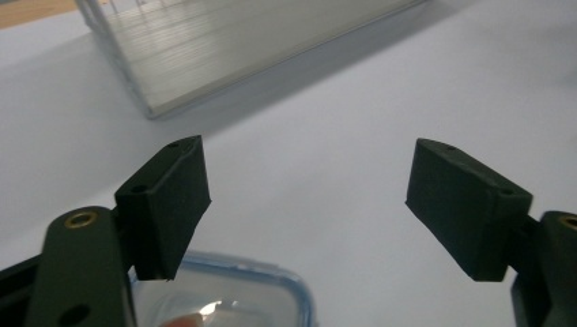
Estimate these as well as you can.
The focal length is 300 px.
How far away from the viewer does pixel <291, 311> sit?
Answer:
0.179 m
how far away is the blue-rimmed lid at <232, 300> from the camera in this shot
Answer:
0.180 m
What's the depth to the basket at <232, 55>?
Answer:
0.288 m
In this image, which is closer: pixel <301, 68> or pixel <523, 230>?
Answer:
pixel <523, 230>
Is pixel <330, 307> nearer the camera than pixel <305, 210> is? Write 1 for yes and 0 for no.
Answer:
1
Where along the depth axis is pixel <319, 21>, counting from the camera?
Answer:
0.328 m
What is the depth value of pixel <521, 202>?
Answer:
0.071 m
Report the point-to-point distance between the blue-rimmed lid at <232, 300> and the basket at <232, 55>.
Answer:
0.219 m
